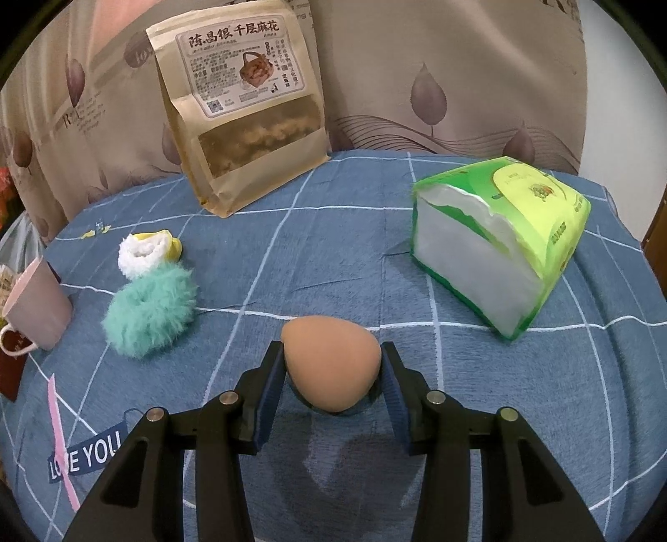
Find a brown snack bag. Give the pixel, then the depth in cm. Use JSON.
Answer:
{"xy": [245, 111], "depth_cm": 20.7}

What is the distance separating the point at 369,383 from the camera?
0.336 feet

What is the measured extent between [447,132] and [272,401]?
14.92 inches

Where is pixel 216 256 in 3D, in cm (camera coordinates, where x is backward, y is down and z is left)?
(-20.5, -2.2, 10.0)

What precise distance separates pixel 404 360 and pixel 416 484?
65mm

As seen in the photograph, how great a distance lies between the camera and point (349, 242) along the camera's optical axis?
7.67 inches

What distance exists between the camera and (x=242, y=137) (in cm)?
21.8

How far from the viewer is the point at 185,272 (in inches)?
6.57

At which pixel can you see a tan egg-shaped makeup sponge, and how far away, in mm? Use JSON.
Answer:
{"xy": [331, 369], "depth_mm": 100}

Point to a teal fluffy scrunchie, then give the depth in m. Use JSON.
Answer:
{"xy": [151, 306], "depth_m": 0.141}

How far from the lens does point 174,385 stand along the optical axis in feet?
0.416

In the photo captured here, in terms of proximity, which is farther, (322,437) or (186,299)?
(186,299)

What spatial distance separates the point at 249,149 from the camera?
0.230m

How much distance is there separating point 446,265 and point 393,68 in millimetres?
284

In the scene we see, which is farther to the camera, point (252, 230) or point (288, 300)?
point (252, 230)

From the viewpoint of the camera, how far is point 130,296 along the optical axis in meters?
0.151

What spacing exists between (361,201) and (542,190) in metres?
0.161

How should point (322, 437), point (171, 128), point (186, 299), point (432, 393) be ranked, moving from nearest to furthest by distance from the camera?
point (432, 393), point (322, 437), point (186, 299), point (171, 128)

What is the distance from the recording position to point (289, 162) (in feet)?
0.896

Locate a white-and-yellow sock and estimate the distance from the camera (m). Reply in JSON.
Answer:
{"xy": [145, 251], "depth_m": 0.164}

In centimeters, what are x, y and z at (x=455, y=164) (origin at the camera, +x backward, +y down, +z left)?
(-28.1, -15.3, -16.0)

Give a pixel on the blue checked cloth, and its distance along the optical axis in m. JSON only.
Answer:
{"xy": [333, 251], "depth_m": 0.190}

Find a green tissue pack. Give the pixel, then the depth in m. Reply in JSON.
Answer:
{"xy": [497, 247], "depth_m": 0.101}
